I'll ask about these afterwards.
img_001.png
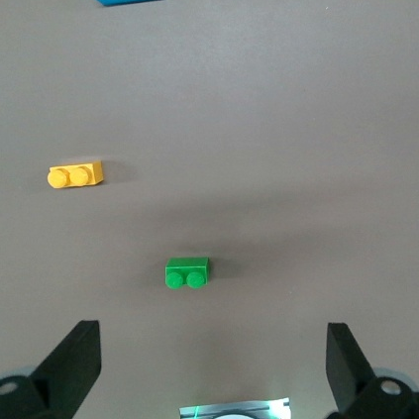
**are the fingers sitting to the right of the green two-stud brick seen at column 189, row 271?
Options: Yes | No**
Yes

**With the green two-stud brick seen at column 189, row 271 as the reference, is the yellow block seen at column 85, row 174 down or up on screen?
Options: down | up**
up

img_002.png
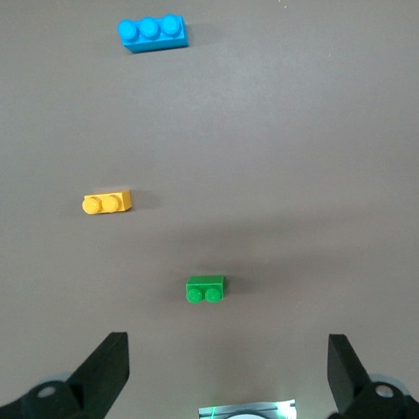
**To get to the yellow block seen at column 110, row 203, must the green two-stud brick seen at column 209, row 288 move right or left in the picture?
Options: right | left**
left

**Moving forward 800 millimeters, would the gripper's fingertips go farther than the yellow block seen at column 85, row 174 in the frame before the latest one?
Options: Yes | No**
Yes

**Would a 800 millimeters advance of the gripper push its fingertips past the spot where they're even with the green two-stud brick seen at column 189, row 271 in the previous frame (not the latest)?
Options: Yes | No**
Yes

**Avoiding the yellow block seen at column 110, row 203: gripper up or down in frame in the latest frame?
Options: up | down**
down

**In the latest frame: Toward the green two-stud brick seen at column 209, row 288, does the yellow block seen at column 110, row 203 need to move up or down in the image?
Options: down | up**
down

